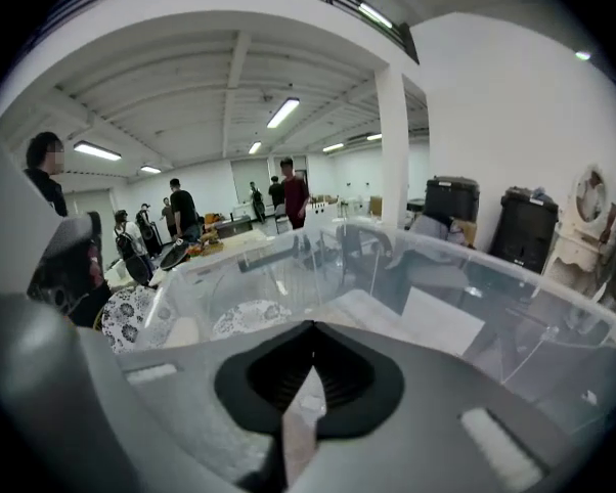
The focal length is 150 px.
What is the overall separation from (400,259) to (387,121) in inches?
74.53

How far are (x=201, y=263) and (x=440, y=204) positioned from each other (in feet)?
6.445

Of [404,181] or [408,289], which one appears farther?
[404,181]

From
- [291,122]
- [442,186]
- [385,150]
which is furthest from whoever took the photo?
[291,122]

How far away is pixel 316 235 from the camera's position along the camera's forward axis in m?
0.374

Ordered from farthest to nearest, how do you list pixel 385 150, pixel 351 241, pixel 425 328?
pixel 385 150, pixel 351 241, pixel 425 328

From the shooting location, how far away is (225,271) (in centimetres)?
29.6

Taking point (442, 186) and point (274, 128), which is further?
point (274, 128)

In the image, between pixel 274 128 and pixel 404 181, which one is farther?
pixel 274 128

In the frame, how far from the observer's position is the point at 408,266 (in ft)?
0.900

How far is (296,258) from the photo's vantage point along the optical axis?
37.6cm

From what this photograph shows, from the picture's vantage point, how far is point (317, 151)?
530.1 centimetres

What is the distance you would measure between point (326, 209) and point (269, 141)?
2933mm

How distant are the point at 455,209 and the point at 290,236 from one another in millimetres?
1768

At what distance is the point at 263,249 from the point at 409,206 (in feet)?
10.596

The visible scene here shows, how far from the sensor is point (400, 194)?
5.100ft

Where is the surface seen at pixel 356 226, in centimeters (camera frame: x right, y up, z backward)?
(12.1, 5.0, -37.0)

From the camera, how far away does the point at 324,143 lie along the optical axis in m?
5.075

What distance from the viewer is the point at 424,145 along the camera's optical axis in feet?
11.393

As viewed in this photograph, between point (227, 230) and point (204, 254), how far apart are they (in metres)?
1.684

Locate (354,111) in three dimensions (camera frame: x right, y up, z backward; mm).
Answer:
(1033, 3062, -2742)

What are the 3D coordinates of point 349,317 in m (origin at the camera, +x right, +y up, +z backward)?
(0.131, -0.227, -0.454)

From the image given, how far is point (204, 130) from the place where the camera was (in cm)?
250.1
